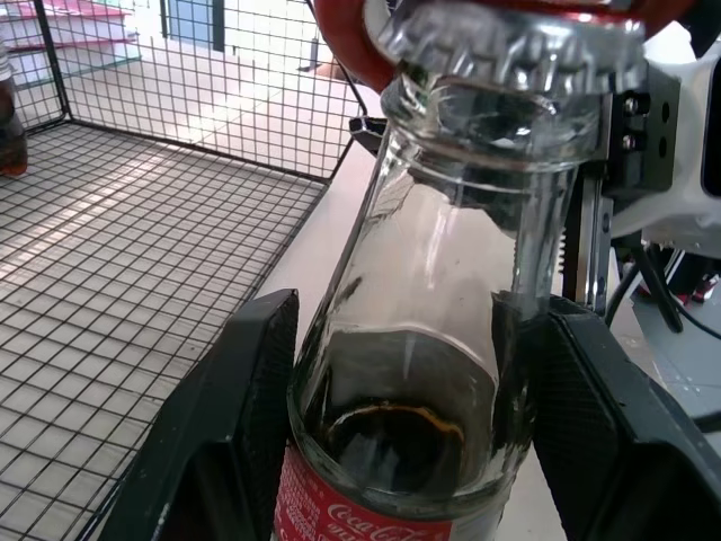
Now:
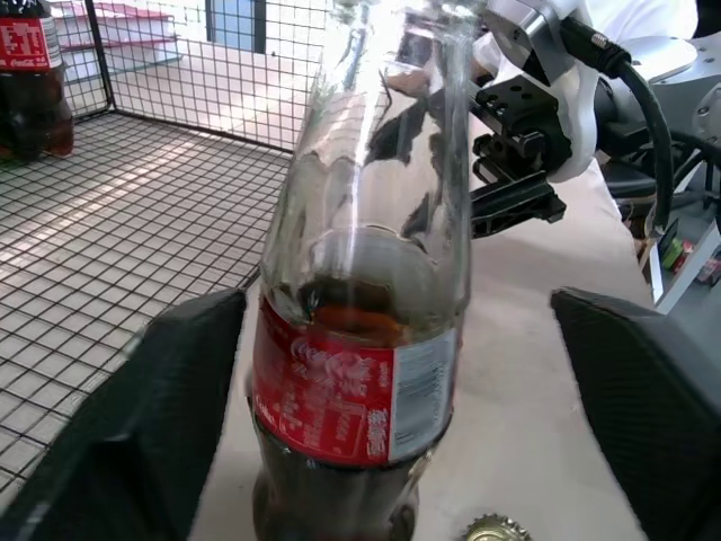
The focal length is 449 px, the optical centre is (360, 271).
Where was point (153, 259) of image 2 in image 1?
[128, 296]
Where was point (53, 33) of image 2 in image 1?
[1, 42]
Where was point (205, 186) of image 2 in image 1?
[178, 208]
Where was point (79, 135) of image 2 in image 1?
[32, 151]
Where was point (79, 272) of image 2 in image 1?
[45, 315]
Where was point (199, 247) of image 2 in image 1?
[178, 280]
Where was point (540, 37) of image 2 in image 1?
moved
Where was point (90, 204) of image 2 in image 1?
[52, 233]
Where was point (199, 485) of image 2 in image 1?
on the gripper
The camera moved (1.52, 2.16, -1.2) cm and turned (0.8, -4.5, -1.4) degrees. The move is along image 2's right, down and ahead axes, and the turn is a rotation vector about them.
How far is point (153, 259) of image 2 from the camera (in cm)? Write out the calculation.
In image 1: (128, 296)
Lens distortion: small
Without the rotation = (128, 296) rotated by (-0.8, 4.5, 1.4) degrees = (170, 296)
Shift in y = 296 - 259 = 37 px
Pixels from centre = 296 - 271 = 25 px
Depth = (focal length * move down - pixels from centre * move ahead) / shift = (449 * 2.16 - 25 * (-1.2)) / 37 = (969.84 - (-30)) / 37 = 999.84 / 37 = 27.0 cm
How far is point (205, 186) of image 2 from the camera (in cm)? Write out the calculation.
In image 1: (178, 208)
Lens distortion: small
Without the rotation = (178, 208) rotated by (-0.8, 4.5, 1.4) degrees = (220, 212)
Shift in y = 212 - 186 = 26 px
Pixels from centre = 212 - 271 = -59 px
Depth = (focal length * move down - pixels from centre * move ahead) / shift = (449 * 2.16 - (-59) * (-1.2)) / 26 = (969.84 - 70.8) / 26 = 899.04 / 26 = 34.6 cm
